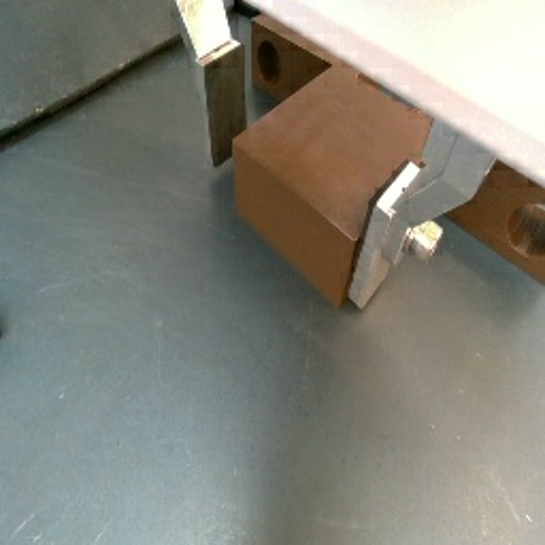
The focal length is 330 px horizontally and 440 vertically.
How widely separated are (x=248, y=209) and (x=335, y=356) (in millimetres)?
62

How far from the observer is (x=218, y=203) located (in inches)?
6.36

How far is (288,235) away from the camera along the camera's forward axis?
0.135 m

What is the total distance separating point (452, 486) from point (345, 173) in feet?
0.283

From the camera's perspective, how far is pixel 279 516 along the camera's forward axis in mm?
98

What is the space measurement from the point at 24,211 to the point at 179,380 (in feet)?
0.344

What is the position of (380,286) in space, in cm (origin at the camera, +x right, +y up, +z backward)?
(4.8, -0.4, -13.9)

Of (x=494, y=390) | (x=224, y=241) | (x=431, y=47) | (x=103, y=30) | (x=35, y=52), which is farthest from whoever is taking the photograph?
(x=103, y=30)

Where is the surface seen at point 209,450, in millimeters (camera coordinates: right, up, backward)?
(-18, -42, -106)

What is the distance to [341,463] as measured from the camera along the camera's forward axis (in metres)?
0.105

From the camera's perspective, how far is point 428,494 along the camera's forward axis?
0.331 ft

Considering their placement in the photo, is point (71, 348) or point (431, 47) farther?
point (71, 348)

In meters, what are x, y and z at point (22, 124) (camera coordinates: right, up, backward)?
(-0.135, 0.062, -0.182)

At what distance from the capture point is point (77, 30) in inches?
7.69

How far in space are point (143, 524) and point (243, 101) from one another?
0.141m

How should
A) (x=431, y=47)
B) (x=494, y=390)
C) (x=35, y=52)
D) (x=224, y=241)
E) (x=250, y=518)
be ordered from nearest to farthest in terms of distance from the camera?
1. (x=431, y=47)
2. (x=250, y=518)
3. (x=494, y=390)
4. (x=224, y=241)
5. (x=35, y=52)

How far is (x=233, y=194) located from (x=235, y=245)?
26mm

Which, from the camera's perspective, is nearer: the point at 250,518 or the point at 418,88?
the point at 418,88

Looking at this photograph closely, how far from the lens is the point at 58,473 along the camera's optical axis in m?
0.102

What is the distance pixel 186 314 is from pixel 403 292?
0.291 ft

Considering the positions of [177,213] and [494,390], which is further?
[177,213]

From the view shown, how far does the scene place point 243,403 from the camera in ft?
0.373

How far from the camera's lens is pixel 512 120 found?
0.192ft
